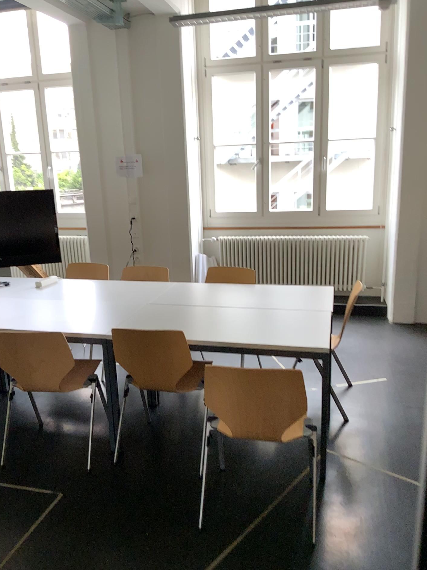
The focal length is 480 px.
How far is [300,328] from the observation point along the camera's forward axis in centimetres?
264

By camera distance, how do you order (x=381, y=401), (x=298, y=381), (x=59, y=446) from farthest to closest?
(x=381, y=401)
(x=59, y=446)
(x=298, y=381)

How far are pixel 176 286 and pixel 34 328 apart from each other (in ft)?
3.60

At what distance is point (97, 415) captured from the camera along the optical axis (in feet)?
10.3

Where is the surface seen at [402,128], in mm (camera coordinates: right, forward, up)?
(1731, 4393, 1438)

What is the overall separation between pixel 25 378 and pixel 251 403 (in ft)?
4.40

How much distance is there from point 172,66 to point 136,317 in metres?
2.94

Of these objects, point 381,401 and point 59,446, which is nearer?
point 59,446

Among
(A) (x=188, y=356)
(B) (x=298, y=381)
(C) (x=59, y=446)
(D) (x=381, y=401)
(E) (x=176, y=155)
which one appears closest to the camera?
(B) (x=298, y=381)

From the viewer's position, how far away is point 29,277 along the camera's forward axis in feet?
13.2

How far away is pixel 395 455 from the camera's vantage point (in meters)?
2.68

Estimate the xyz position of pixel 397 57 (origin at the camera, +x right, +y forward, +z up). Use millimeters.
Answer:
(1691, 4390, 2081)

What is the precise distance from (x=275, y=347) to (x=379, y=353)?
80.4 inches

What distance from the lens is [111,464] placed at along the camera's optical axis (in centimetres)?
267

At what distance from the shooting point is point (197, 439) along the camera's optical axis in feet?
9.45

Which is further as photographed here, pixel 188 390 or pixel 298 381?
pixel 188 390

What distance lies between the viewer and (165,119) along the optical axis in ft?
16.0

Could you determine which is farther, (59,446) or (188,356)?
(59,446)

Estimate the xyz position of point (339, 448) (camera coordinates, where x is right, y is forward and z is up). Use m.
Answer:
(0.71, 2.74, -0.93)

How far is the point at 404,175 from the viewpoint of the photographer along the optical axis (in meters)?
4.46

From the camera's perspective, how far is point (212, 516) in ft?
7.44

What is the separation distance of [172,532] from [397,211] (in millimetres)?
3556

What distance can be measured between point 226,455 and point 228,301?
37.2 inches
